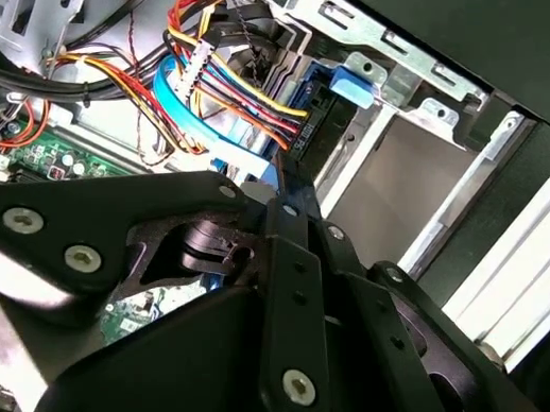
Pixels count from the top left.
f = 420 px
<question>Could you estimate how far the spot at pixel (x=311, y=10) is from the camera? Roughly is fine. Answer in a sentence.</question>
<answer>Measured from the camera, the spot at pixel (x=311, y=10) is 6 inches away.</answer>
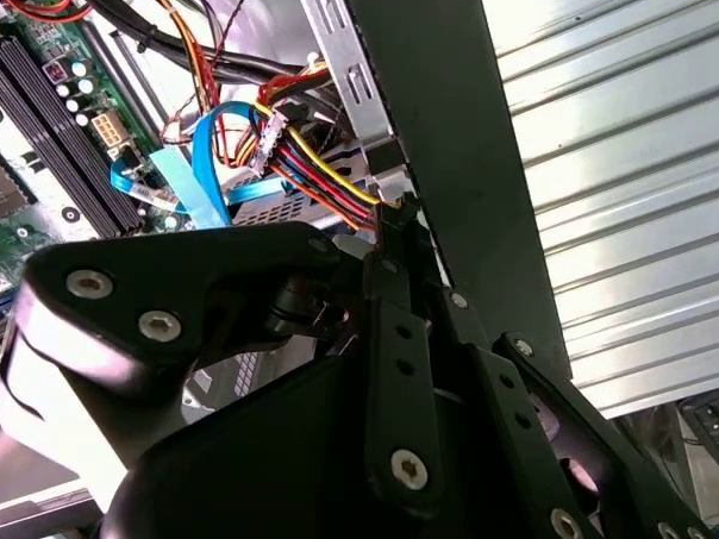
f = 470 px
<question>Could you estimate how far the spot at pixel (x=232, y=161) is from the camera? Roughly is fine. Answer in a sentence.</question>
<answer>Measured from the camera, the spot at pixel (x=232, y=161) is 11 inches away.</answer>
